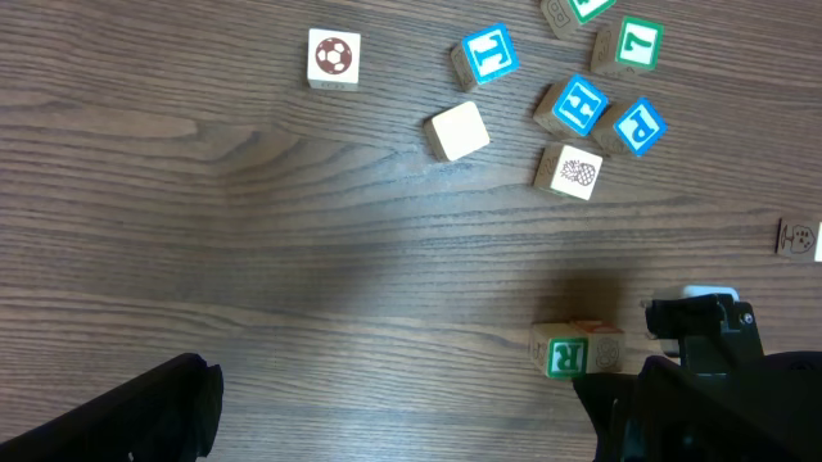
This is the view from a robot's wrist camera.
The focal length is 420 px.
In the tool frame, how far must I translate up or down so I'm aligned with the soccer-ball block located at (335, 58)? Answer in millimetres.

up by 56 millimetres

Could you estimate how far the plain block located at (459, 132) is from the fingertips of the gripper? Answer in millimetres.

197 millimetres

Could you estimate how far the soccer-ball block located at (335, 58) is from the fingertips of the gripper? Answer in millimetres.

211 millimetres

